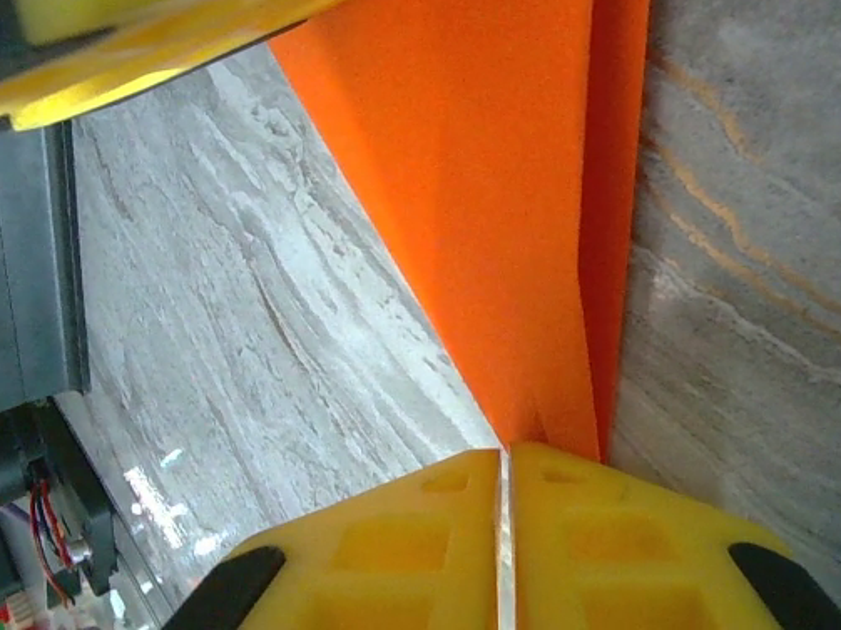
The lateral and vertical move bringing the gripper in line with the orange paper near <499, 162> is 0.0 inches left and 1.8 inches up.
The fingertips would come level with the orange paper near <499, 162> after a forward move of 0.3 inches.
